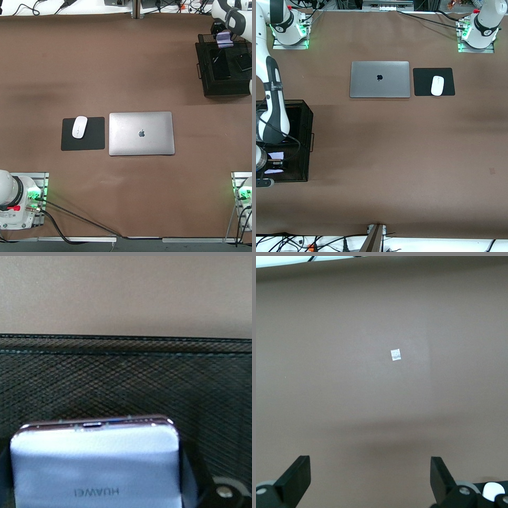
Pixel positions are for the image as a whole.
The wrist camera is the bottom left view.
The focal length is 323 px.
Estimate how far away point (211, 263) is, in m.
0.247
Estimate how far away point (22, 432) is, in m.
0.140
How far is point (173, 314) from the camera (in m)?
0.248
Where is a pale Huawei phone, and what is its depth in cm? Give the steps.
Pixel: (95, 480)
Edges: (12, 475), (179, 475)
Span in pixels = 179 - 12 = 167 px
Actual span ~ 7.3 cm
Depth = focal length * actual span / span in pixels = 323 * 7.3 / 167 = 14.1 cm
